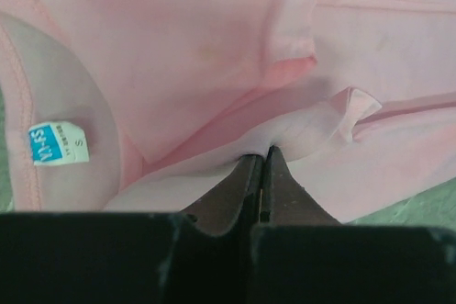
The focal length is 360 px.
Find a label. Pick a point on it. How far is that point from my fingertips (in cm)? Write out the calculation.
Where the fingertips would meet: at (267, 153), depth ≈ 14.9 cm
Label: at (57, 142), depth ≈ 20.1 cm
Forward = object depth - fingertip depth = 20.1 - 14.9 = 5.2 cm
Right of the fingertips ≈ -12.0 cm
Down from the fingertips ≈ 0.0 cm
Straight-line distance = sqrt(forward^2 + right^2 + down^2) = sqrt(5.2^2 + (-12.0)^2 + 0.0^2) = 13.1 cm
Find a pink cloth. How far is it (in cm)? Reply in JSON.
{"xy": [207, 26], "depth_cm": 23.8}
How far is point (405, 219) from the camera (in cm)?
41.2
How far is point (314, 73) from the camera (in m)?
0.296
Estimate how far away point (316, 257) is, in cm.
3.1
